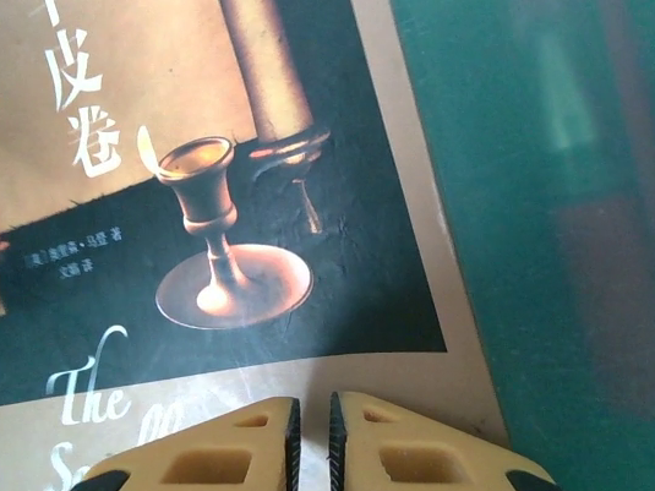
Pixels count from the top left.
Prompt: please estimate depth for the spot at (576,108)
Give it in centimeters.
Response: ~7.5 centimeters

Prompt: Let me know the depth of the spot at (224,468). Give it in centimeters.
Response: ~7.2 centimeters

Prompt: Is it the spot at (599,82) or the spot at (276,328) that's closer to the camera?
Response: the spot at (599,82)

